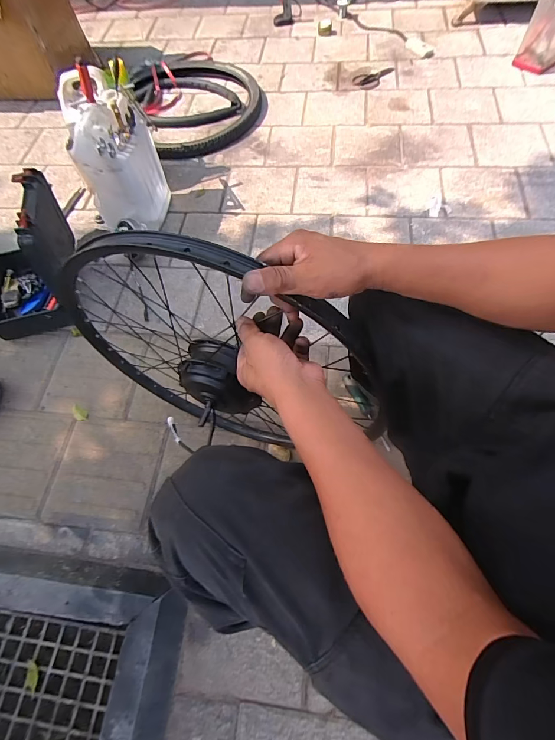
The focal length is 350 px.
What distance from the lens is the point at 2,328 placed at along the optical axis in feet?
3.085

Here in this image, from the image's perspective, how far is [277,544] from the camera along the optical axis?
0.300m

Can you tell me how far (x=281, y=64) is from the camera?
1.559 metres

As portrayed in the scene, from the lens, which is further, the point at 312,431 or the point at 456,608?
the point at 312,431

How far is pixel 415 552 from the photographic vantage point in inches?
10.19

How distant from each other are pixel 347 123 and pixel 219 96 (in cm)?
53.8

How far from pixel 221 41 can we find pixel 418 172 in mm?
1226

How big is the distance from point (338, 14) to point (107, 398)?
209.0 centimetres

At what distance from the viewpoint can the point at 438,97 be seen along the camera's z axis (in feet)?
4.698

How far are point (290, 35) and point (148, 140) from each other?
1.244m

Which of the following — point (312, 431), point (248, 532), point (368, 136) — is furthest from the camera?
point (368, 136)

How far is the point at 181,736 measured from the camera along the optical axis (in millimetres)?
619

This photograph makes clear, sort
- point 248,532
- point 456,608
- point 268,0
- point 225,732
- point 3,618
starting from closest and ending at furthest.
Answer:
point 456,608
point 248,532
point 225,732
point 3,618
point 268,0

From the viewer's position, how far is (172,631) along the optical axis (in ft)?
2.213

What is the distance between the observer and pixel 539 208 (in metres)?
1.122

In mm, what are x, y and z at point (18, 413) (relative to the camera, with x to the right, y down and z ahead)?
(-664, 113, 901)

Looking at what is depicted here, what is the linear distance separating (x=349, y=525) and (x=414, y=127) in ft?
5.166

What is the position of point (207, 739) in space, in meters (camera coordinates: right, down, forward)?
(-0.123, 0.650, 0.618)

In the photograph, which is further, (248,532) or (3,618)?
(3,618)

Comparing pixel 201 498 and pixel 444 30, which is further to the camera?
pixel 444 30

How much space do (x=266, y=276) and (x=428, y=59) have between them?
73.85 inches

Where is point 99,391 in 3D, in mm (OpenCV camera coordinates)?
(-468, 57, 925)

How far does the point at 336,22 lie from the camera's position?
5.490 feet
